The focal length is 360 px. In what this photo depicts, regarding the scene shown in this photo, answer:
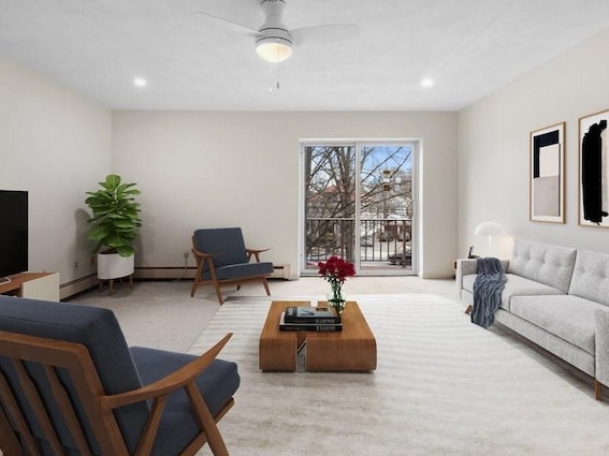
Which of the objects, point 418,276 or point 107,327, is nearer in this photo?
point 107,327

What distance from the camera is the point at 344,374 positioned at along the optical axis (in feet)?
8.25

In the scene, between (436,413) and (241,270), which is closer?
(436,413)

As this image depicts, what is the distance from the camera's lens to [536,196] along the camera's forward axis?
3.86 meters

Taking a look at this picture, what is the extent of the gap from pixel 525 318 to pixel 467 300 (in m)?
0.90

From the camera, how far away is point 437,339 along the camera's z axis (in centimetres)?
315

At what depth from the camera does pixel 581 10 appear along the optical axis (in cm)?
266

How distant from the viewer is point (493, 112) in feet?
15.3

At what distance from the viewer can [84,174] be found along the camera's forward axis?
4.81 m

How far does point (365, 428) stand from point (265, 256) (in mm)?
3899

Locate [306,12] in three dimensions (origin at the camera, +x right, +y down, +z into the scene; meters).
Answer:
(0.02, -1.64, 2.66)

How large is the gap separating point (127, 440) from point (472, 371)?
226 cm

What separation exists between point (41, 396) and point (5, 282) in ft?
8.40

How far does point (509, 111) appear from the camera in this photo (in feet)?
14.1

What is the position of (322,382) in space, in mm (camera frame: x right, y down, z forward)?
(122, 1029, 2414)

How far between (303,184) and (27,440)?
487 centimetres

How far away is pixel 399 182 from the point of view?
5891 millimetres

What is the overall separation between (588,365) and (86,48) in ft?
15.4

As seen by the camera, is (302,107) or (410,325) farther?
(302,107)

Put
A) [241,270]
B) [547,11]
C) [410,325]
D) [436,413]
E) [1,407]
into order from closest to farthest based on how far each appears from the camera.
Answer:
1. [1,407]
2. [436,413]
3. [547,11]
4. [410,325]
5. [241,270]

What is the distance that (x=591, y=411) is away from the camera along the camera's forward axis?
2084 millimetres

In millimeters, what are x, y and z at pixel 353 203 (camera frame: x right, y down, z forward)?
(813, -413, 5864)

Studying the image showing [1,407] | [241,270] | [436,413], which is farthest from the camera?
[241,270]
